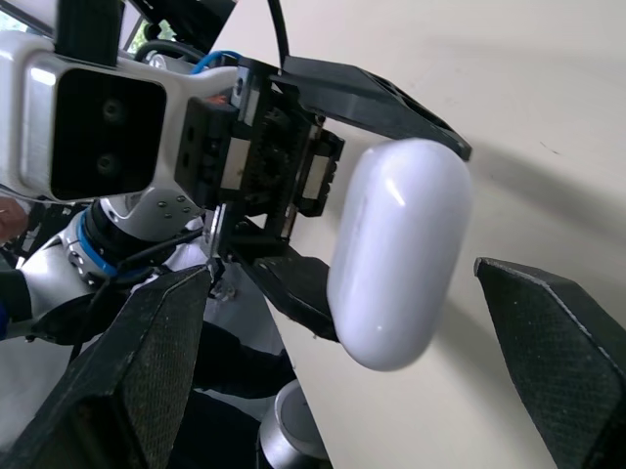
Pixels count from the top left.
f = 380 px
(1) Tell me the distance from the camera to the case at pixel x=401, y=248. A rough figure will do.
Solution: 73 mm.
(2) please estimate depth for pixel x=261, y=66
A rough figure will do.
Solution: 130 mm.
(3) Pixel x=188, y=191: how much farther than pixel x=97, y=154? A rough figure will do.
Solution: 25 mm.
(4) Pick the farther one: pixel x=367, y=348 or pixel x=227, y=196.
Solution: Pixel x=227, y=196.
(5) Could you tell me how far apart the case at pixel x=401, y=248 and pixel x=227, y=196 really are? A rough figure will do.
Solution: 84 mm.
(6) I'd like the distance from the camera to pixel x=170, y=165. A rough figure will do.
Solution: 148 mm.
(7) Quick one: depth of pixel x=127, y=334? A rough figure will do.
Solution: 64 mm.
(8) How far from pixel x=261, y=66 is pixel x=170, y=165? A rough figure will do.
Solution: 52 mm.
